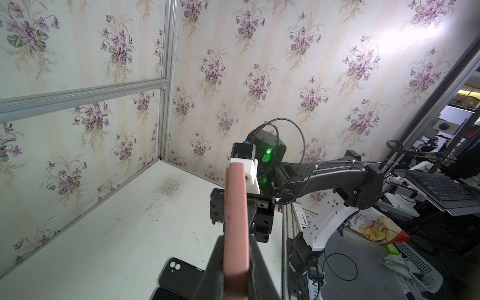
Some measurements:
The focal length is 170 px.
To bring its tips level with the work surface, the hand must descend 505 mm.
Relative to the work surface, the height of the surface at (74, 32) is 515 mm.
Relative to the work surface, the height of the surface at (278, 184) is 394 mm.
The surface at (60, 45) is 483 mm above the work surface.
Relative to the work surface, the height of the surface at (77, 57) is 460 mm.
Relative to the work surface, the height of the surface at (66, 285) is 0 mm.
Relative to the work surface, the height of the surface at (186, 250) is 0 mm.
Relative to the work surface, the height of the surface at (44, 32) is 506 mm.
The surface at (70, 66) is 437 mm above the work surface.
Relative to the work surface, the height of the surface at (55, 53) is 466 mm.
